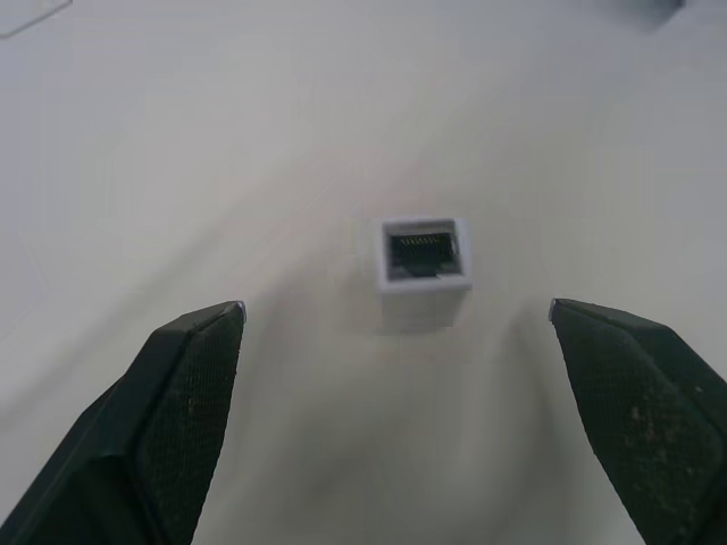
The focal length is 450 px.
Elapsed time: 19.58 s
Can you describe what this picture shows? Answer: A small white block with a network-style socket sits on a pale surface, with two dark gripper fingers reaching in from the lower corners.
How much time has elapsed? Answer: 19.58 seconds
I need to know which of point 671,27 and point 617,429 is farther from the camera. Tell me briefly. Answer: The more distant is point 671,27.
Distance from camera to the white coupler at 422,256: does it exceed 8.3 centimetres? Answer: yes
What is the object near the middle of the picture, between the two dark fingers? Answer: It looks like a small white connector with an Ethernet-style socket.
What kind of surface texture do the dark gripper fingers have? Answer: They have a fine, grid-like texture of small bumps.
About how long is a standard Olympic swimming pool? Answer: An Olympic swimming pool is 50 metres long.
